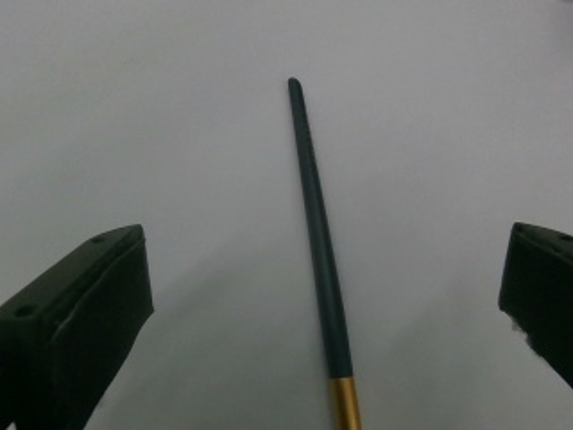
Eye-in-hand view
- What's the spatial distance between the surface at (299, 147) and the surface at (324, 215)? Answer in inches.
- 1.1 in.
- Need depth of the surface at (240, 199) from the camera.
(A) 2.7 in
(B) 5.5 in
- (B)
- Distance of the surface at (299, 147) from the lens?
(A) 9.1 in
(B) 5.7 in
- (B)
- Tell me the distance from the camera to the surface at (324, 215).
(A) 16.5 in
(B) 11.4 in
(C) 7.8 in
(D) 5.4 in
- (D)
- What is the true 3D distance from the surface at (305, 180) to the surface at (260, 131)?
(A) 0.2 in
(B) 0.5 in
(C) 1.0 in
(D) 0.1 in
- (C)
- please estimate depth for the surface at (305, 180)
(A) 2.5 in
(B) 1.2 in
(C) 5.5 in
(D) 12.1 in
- (C)
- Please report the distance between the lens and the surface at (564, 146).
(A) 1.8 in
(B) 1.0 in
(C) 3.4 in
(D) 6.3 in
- (D)
